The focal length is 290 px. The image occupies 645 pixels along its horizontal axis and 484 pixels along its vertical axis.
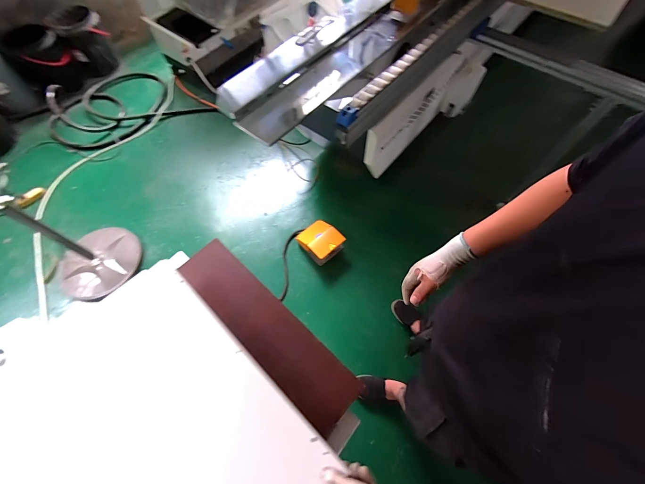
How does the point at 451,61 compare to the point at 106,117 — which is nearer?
the point at 451,61

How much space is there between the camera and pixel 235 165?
6.368 feet

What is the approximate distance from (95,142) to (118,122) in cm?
23.3

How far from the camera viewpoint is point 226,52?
2.170 meters

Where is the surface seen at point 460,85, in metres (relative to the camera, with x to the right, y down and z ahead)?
(0.811, -0.919, 1.676)

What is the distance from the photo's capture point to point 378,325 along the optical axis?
57.76 inches

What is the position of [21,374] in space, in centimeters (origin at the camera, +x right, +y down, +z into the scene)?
(-139.8, 61.6, 132.8)

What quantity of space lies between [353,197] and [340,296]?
2.112 feet

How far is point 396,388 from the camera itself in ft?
3.960

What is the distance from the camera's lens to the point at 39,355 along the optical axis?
1396 millimetres

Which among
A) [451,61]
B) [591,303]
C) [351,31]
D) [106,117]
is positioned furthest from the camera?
[106,117]

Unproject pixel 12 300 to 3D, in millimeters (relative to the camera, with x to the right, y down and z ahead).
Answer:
(-1717, 323, 1586)

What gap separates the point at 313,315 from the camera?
146.5 centimetres

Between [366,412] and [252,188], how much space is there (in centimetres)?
138.7

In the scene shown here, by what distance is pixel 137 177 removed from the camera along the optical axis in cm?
197.9

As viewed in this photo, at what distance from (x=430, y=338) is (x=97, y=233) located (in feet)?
5.876

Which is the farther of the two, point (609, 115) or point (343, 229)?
point (343, 229)

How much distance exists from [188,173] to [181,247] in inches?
19.37

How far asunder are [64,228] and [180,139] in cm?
91.1

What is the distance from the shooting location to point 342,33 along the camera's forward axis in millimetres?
1032

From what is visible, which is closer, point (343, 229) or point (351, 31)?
point (351, 31)

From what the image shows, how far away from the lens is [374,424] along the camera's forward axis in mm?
1217

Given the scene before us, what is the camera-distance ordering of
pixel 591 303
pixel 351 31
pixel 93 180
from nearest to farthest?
pixel 591 303
pixel 351 31
pixel 93 180
